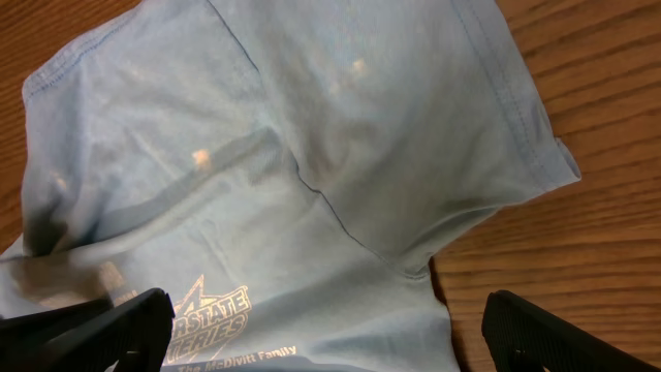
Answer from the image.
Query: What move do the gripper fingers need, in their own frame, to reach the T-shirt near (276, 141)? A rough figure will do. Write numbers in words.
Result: Three centimetres to the left; one centimetre up; eleven centimetres forward.
